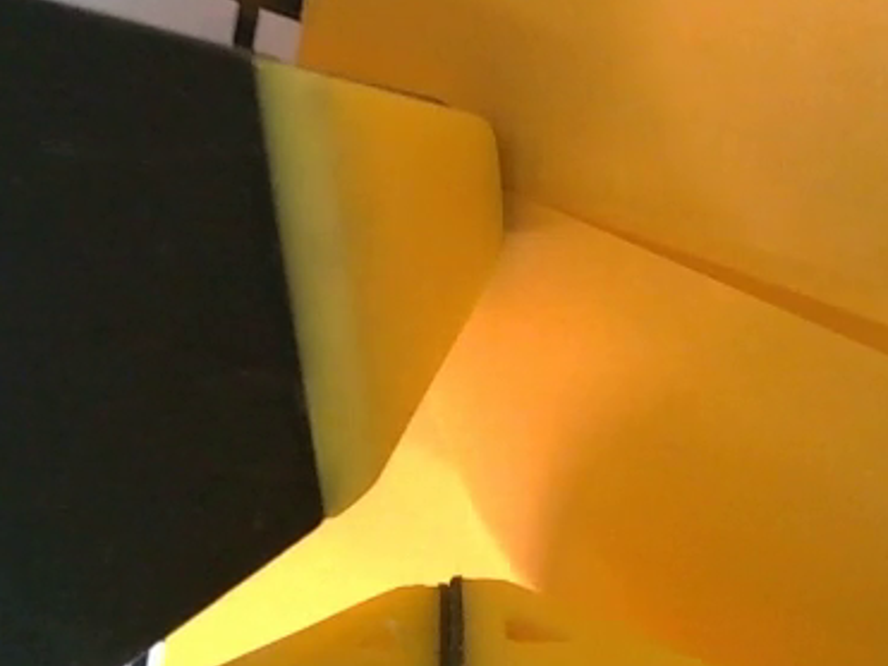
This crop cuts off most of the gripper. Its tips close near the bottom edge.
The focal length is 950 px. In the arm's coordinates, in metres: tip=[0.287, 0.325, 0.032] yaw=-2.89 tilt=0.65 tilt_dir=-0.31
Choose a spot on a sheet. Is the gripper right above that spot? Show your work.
Sheet: at (793, 15)
Where the gripper would land: (544, 561)
Gap right in the picture ≈ 0.027 m
Gap up in the picture ≈ 0.058 m
Picture right, in the arm's axes = (cos(yaw), sin(yaw)) = (cos(-2.89), sin(-2.89)) = (-0.969, -0.249)
Picture up, in the arm's axes = (-sin(yaw), cos(yaw)) = (0.249, -0.969)
Move = gap right × picture right + gap up × picture up = 0.027 × (-0.969, -0.249) + 0.058 × (0.249, -0.969) = (-0.012, -0.063) m
Target = tip + move = (0.287, 0.325) + (-0.012, -0.063) = (0.275, 0.262) m
Length of the move = √((-0.012)² + (-0.063)²) = 0.064 m
Lined up (within 0.02 m)? 0.064 ≥ 0.02, so no
